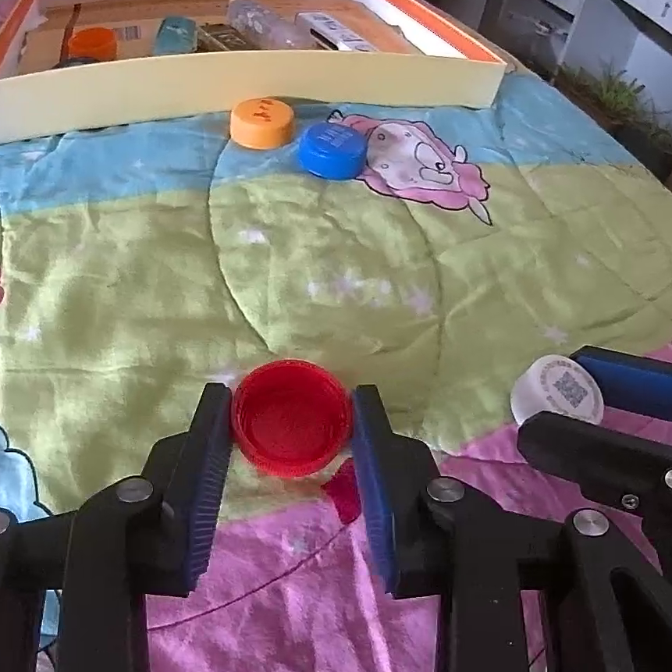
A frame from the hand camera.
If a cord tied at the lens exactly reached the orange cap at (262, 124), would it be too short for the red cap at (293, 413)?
no
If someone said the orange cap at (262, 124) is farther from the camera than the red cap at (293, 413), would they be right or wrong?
right
